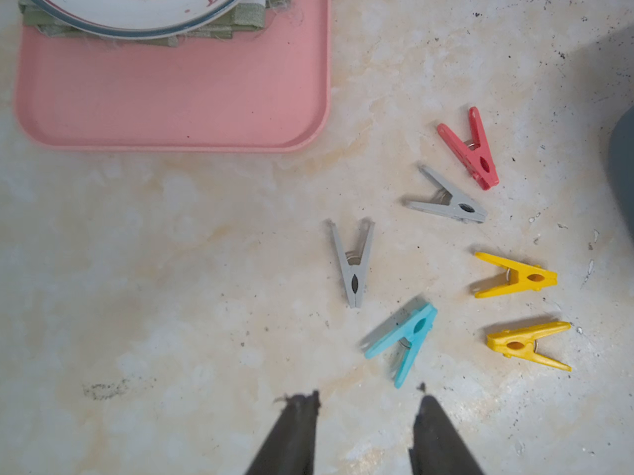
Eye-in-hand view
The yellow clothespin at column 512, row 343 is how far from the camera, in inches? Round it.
9 inches.
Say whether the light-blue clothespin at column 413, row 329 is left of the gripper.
No.
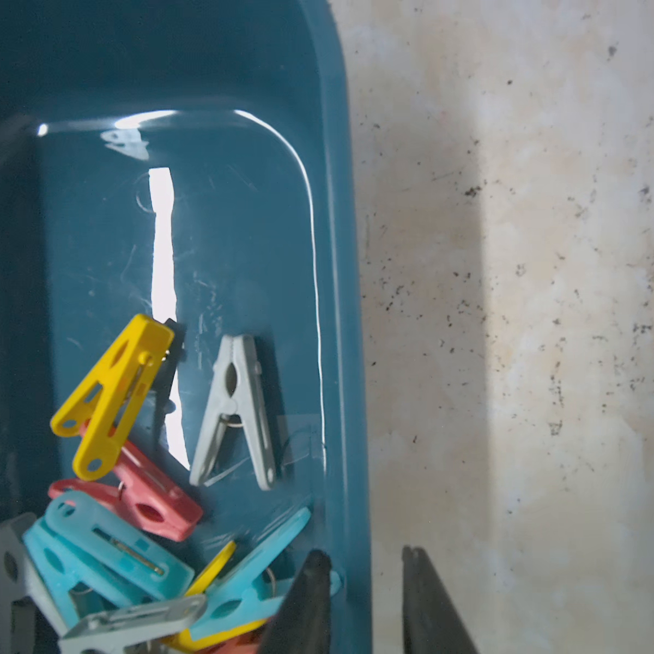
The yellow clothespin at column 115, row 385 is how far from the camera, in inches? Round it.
5 inches.
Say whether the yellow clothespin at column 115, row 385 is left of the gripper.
Yes.
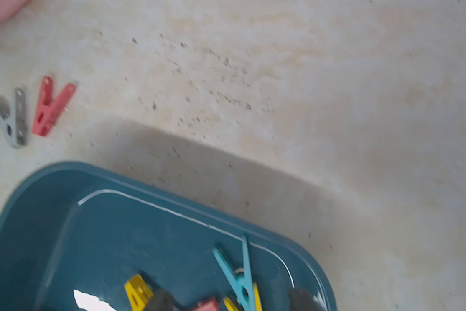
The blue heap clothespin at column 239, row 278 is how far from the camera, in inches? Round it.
9 inches.
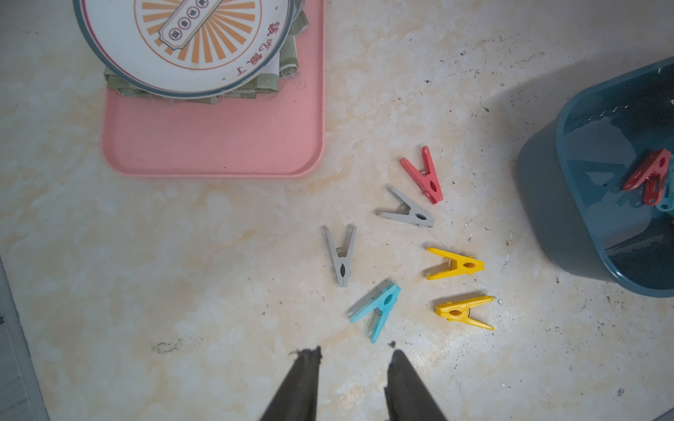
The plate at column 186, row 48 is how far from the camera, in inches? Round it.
9 inches.
